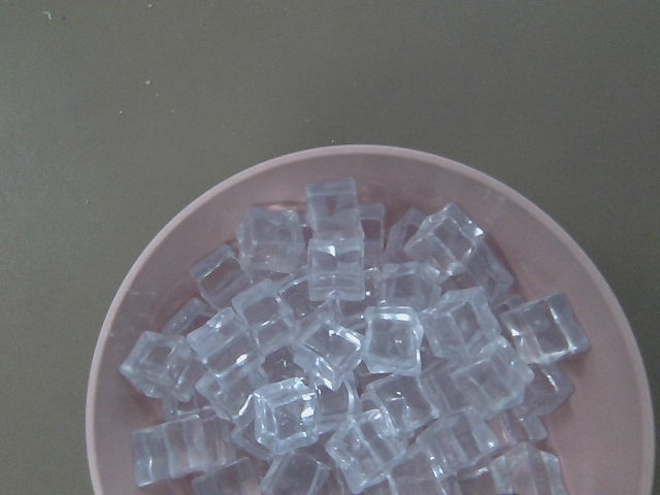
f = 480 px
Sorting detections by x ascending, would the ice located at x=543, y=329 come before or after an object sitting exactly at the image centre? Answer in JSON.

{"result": "after"}

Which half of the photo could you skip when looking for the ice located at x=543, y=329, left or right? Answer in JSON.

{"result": "left"}

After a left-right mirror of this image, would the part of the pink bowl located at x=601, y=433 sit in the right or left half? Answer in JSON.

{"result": "left"}

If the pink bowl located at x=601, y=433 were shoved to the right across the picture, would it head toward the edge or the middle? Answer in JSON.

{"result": "the edge"}

